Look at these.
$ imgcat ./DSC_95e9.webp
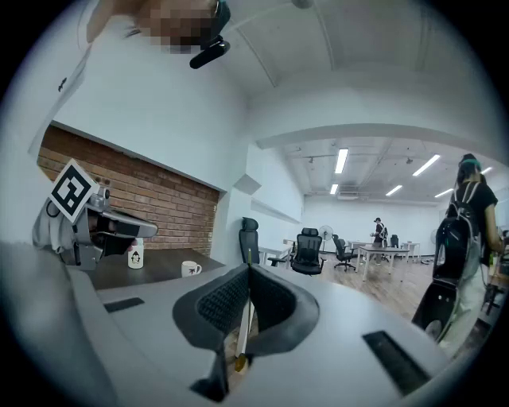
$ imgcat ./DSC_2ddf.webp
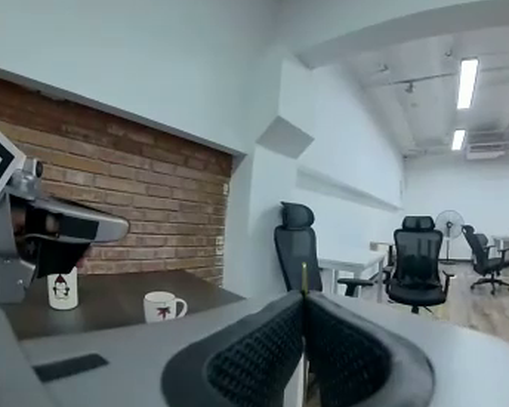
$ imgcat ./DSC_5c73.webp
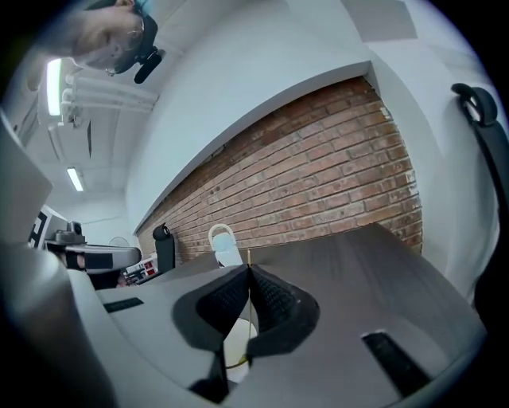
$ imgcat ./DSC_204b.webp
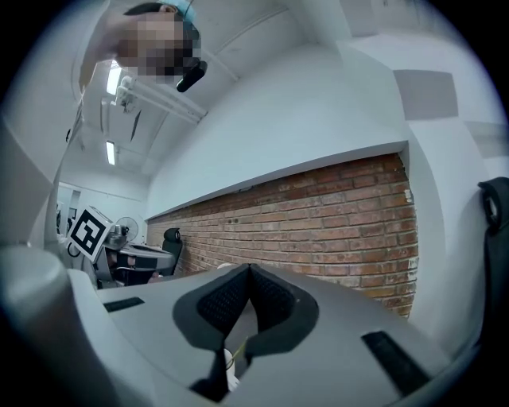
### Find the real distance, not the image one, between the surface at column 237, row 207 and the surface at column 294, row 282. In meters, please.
Just about 0.84m.

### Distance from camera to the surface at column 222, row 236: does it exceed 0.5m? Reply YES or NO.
YES

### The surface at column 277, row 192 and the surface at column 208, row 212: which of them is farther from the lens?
The surface at column 208, row 212.

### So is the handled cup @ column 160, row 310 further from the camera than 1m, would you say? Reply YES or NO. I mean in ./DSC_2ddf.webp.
NO

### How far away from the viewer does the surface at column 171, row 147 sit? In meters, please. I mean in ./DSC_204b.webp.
Roughly 2.26m.

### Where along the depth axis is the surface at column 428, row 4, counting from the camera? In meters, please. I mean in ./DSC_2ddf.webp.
The surface at column 428, row 4 sits about 0.64m away.

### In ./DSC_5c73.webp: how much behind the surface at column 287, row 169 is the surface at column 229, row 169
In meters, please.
Around 0.17m deeper.

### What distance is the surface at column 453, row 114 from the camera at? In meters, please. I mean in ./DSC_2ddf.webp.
It's roughly 2.70m from the lens.

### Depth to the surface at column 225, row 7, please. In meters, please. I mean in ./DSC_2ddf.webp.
The surface at column 225, row 7 sits about 1.09m away.

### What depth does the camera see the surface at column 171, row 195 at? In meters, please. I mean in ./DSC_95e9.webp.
The depth is 0.92m.

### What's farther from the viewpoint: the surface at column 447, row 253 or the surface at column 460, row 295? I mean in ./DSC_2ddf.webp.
The surface at column 447, row 253 is more distant.

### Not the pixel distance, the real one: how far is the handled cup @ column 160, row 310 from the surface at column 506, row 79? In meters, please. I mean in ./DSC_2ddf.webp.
4.14m or so.

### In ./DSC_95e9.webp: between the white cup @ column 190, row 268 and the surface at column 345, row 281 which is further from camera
It's the surface at column 345, row 281.

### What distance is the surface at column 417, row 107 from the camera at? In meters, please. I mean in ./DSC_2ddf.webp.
The surface at column 417, row 107 sits about 2.83m away.

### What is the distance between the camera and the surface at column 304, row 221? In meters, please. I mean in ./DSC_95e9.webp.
That's 4.97m.

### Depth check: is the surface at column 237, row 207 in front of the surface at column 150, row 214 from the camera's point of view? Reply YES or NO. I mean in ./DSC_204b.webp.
YES

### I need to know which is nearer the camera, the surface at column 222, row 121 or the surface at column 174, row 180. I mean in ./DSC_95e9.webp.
The closer one is the surface at column 174, row 180.

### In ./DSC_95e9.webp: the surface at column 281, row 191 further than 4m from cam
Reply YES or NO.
NO

